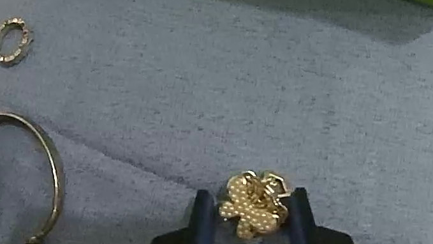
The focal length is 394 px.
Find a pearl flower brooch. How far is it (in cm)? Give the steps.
Pixel: (255, 210)
Edges: (252, 239), (255, 171)
Apparent span = √((255 − 252)² + (239 − 171)²) = 68 px
Actual span ≈ 2.2 cm
Distance = focal length × actual span ÷ apparent span = 394 × 2.2 ÷ 68 = 12.7 cm
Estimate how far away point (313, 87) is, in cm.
14.1
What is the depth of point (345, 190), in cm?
13.1
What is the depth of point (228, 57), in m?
0.146
